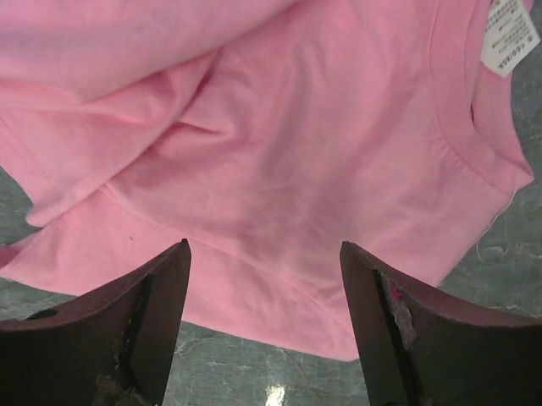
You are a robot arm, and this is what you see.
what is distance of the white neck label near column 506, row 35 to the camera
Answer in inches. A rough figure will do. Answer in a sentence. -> In this image, the depth of the white neck label near column 506, row 35 is roughly 7 inches.
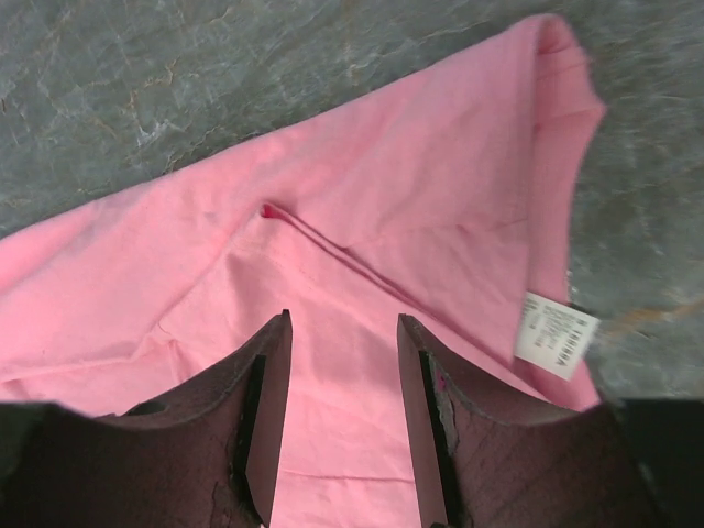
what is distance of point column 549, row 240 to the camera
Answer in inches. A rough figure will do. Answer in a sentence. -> In this image, the depth of point column 549, row 240 is roughly 7 inches.
